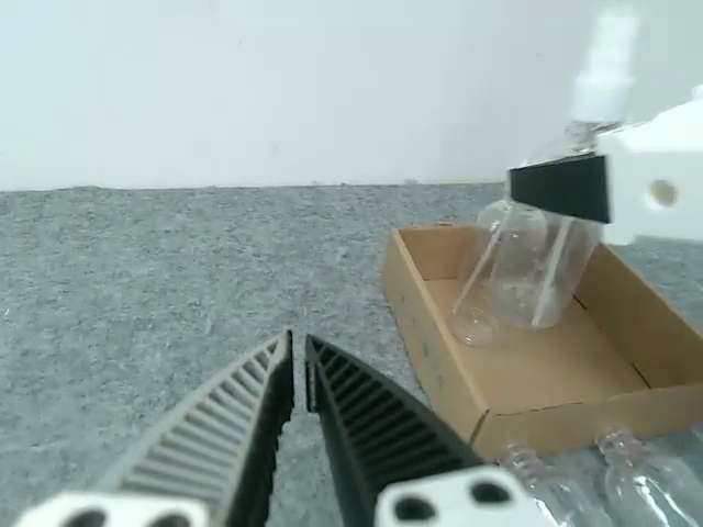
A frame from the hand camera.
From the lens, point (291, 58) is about 19.4 in away.
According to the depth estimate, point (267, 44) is 18.9 in from the camera.
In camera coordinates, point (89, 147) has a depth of 20.4 in.
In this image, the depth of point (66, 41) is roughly 17.7 in.
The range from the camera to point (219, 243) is 18.9 in.
